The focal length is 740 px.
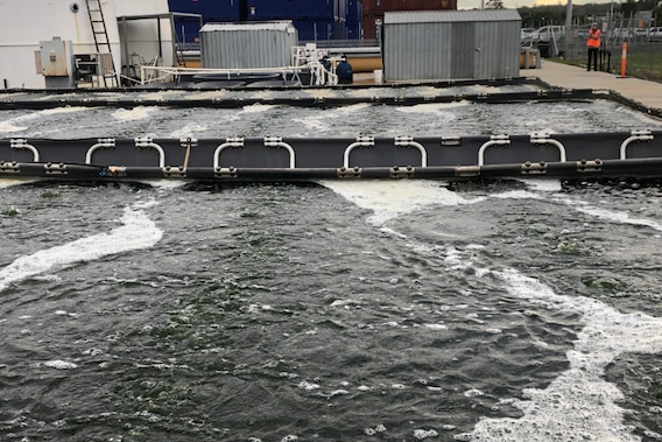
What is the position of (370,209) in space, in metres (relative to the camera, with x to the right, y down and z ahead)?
(0.46, -0.14, 8.81)

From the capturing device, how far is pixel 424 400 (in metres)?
4.35

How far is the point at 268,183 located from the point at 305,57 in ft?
71.7

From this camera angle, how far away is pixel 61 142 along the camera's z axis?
36.1ft

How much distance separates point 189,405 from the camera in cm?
435

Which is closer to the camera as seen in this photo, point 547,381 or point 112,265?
point 547,381

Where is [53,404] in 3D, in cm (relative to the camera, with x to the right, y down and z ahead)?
(-165, 108, 436)

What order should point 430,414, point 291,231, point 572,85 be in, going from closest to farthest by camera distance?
point 430,414, point 291,231, point 572,85

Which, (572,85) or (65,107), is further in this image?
(572,85)

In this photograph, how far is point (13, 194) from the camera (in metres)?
9.90

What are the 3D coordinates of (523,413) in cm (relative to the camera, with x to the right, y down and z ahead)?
(110, 109, 420)

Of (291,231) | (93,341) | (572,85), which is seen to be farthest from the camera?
(572,85)

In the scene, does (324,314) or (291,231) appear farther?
(291,231)

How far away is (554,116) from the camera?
16.8 metres

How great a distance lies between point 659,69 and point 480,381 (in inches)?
1275

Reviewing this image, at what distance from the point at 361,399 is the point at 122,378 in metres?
1.54

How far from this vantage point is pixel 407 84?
85.3ft

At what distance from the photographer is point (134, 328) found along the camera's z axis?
5.44 meters

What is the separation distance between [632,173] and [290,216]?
473cm

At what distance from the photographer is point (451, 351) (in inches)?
196

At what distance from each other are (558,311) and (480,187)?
4.37 metres

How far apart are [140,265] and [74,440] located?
10.1ft

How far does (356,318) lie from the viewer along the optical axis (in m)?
5.56
